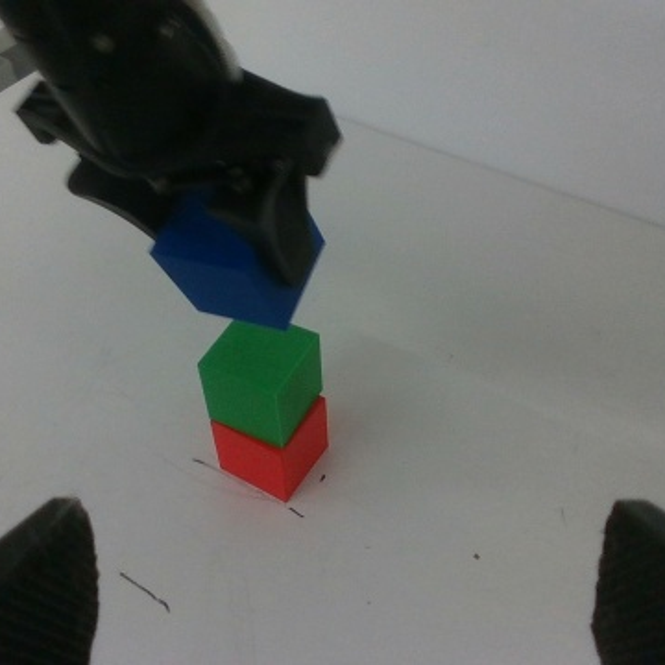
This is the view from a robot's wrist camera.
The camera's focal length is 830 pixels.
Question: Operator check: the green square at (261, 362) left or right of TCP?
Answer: Left.

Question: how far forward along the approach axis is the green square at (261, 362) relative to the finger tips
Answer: 0.321 meters.

